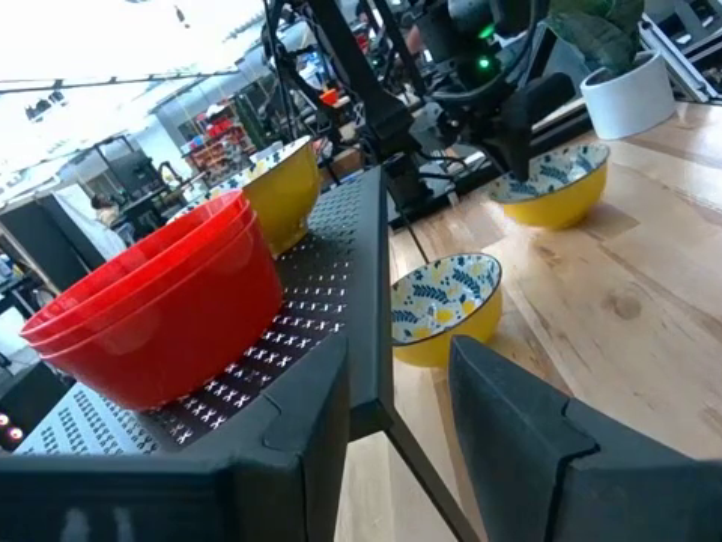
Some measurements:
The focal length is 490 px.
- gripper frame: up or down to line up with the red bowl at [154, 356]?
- down
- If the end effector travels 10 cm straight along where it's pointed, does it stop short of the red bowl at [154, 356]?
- no
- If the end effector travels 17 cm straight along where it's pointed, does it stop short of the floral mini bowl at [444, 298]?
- yes
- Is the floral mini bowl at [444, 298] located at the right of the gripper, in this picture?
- yes
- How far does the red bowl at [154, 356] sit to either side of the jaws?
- left 0.090 m
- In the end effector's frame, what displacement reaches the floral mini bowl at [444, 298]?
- right 0.060 m, down 0.111 m, forward 0.303 m
